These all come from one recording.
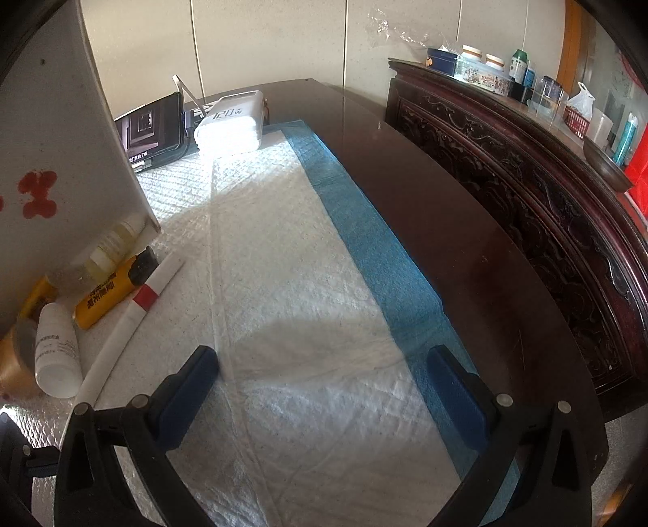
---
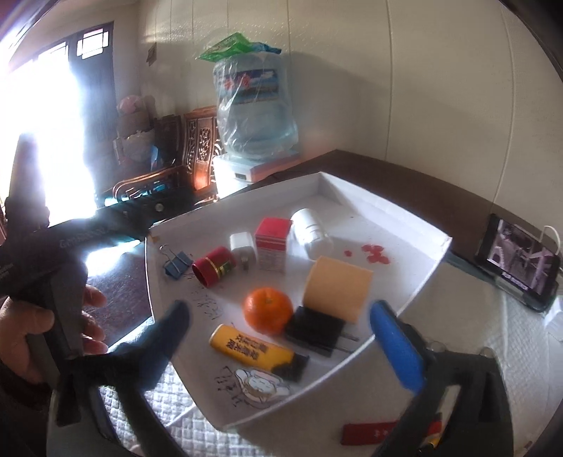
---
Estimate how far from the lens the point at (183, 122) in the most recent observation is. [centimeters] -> Roughly 120.7 cm
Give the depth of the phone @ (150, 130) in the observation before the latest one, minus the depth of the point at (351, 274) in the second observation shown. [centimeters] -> 4.3 cm
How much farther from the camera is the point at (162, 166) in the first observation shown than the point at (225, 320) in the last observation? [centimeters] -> 4.7 cm
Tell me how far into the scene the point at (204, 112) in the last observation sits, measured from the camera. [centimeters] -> Roughly 101.6 cm
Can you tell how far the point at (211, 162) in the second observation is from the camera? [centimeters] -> Roughly 108.0 cm
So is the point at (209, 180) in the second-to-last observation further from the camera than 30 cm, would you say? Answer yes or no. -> No
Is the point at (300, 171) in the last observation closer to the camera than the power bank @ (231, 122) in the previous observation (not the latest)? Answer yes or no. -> No
